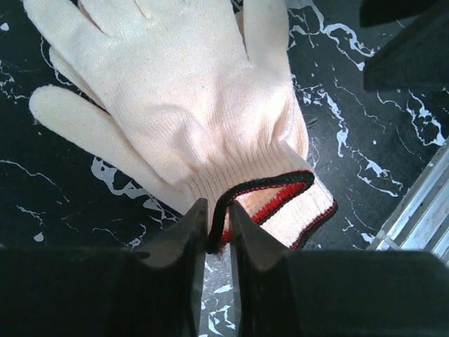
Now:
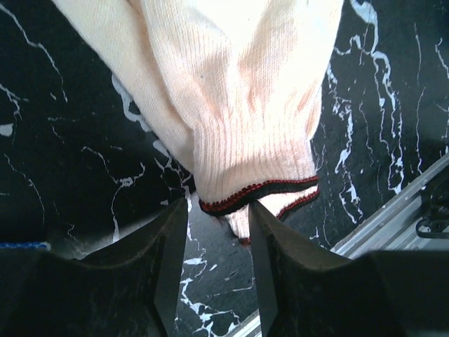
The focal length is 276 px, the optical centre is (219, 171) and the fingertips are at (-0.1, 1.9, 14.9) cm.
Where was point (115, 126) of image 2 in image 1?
[108, 204]
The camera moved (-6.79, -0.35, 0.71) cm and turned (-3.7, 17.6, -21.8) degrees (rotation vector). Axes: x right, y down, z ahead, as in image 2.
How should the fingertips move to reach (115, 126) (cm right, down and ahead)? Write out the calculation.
Same point in image 1: (108, 204)
Lens distortion: small
With the camera's turn undone = (108, 204) rotated by (3.7, -17.6, 21.8) degrees = (-8, 121)
Shift in x = -8 - 115 = -123 px
Pixels from centre = -8 - 219 = -227 px
Depth = (focal length * move right - pixels from centre * move ahead) / shift = (276 * (-6.79) - (-227) * 0.71) / (-123) = (-1874.04 - (-161.17)) / (-123) = -1712.87 / (-123) = 13.9 cm
Right of the camera = (x - centre x) * depth / focal length = (115 - 219) * 13.9 / 276 = -5.2 cm
Down from the camera = (y - centre y) * depth / focal length = (126 - 171) * 13.9 / 276 = -2.3 cm
From the fingertips = (right, down, depth) - fingertips = (-5.2, -2.3, 13.9) - (-0.1, 1.9, 14.9) = (-5.1, -4.2, -1.0) cm
If I closed now, would that point be between the fingertips? no
